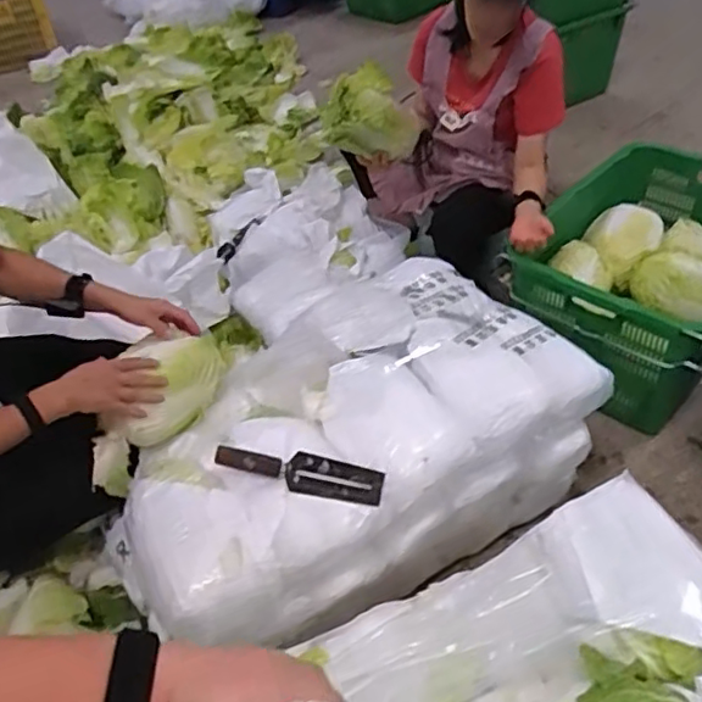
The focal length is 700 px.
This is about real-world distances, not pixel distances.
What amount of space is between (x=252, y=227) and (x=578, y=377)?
141.7 centimetres

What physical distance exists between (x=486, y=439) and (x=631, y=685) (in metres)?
0.420

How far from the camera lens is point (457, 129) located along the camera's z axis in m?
2.070

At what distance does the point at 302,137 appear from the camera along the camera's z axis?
2.834 m

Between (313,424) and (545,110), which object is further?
(545,110)

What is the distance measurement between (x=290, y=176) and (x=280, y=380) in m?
1.694

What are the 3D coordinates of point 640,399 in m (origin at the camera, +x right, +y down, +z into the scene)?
(0.641, 0.107, 1.542)

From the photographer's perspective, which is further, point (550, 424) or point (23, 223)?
point (23, 223)

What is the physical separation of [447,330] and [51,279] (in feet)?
2.643

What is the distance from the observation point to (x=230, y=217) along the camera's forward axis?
7.552ft

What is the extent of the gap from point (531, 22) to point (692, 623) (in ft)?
4.876

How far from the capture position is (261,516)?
1.032 meters

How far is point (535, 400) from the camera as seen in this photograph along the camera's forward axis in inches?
44.07

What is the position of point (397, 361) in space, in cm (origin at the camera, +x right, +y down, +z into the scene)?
(8.3, 1.8, 123.4)

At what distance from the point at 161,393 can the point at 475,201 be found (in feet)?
3.195

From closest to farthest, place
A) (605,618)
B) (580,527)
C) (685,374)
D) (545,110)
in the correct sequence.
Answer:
(605,618) → (580,527) → (685,374) → (545,110)

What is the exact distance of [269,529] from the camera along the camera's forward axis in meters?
1.016

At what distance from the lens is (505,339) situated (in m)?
1.226

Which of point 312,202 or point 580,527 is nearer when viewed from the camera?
point 580,527

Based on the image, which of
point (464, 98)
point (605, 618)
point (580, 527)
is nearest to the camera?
point (605, 618)

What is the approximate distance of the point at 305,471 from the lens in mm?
1056

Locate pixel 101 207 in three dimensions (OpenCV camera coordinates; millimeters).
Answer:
(-868, -499, 2427)

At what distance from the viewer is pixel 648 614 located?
0.828 metres
